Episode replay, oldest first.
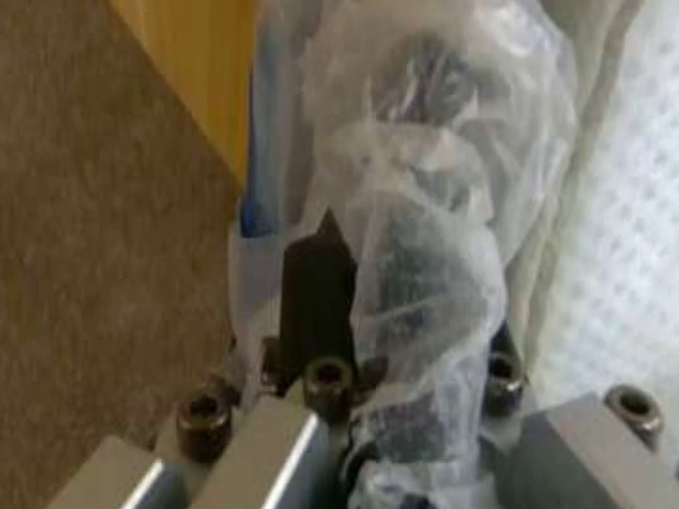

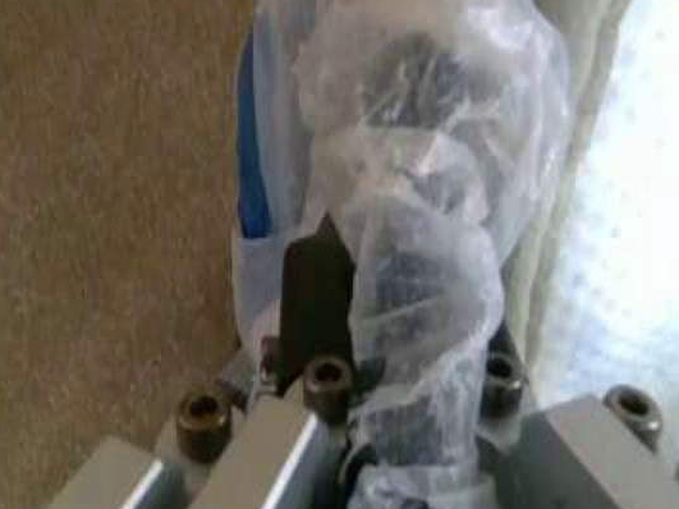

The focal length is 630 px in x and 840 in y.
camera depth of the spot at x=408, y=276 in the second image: 106 millimeters
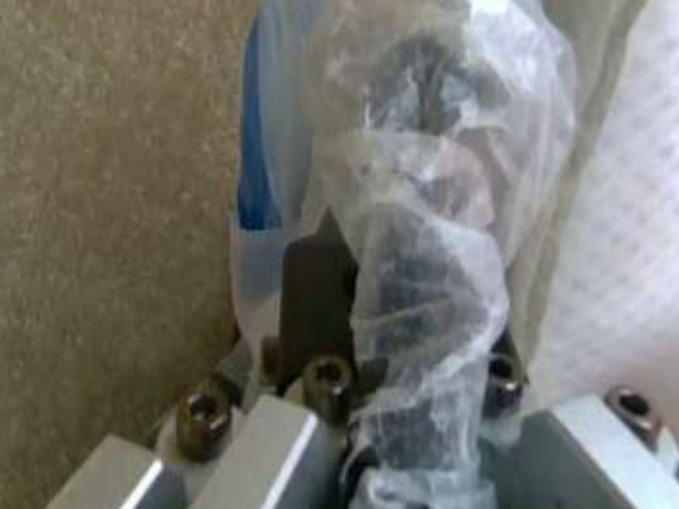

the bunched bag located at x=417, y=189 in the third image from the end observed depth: 108 millimeters
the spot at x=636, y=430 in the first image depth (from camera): 98 millimeters
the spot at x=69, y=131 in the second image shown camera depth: 353 millimeters
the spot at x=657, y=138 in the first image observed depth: 145 millimeters
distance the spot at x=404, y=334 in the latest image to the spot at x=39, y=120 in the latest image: 307 millimeters
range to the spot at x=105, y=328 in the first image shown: 363 millimeters
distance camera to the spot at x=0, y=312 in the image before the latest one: 338 millimeters
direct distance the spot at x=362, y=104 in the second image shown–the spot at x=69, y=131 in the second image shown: 289 millimeters
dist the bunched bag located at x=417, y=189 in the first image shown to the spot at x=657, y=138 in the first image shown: 71 millimeters
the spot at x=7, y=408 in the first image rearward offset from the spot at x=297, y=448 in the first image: 253 millimeters
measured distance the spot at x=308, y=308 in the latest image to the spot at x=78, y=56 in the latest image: 295 millimeters
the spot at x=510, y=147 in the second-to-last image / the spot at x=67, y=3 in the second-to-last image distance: 326 millimeters
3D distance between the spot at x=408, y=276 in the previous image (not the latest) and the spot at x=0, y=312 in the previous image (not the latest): 307 millimeters
